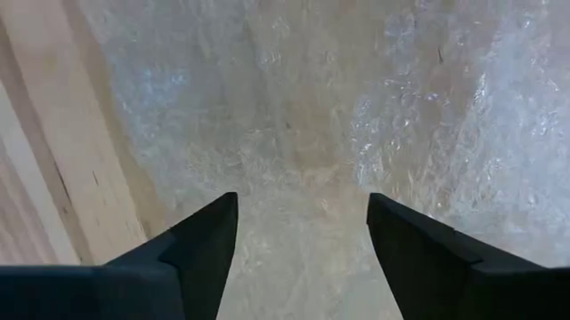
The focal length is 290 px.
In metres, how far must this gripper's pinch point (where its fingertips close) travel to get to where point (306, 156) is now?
0.032

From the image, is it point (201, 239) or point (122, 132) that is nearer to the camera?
point (201, 239)

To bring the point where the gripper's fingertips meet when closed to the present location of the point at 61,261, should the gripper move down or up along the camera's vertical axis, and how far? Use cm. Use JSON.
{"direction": "down", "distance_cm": 3.5}

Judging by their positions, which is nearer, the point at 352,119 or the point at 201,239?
the point at 201,239

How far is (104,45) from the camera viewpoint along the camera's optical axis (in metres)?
0.123

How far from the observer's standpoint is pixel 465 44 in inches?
4.75

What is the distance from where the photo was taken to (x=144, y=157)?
13.6cm

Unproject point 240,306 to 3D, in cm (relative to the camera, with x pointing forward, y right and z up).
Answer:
(15.6, -2.4, -7.9)

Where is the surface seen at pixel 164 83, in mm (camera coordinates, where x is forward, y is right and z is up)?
(127, -53, 35)

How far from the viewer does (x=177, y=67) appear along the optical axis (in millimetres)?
125

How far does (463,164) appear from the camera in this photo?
0.134m

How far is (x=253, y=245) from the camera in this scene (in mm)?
146

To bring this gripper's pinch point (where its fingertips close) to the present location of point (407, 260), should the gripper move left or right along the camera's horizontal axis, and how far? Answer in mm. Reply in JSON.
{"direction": "right", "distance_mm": 23}

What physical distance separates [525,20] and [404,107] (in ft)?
0.191

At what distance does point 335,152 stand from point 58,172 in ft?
0.437

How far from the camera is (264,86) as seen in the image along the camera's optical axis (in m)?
0.127

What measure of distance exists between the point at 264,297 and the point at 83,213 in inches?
4.01

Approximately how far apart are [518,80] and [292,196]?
112 millimetres

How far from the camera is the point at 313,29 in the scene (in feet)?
0.398

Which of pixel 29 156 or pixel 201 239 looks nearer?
pixel 201 239

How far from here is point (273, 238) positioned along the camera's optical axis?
0.475 feet

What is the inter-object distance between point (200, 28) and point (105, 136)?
0.066 m

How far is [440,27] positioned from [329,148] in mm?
68

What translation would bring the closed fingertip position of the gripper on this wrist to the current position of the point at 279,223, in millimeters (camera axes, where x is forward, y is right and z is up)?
(33, -13, -12)

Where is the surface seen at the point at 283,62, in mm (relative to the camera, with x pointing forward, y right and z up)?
(125, 0, 43)
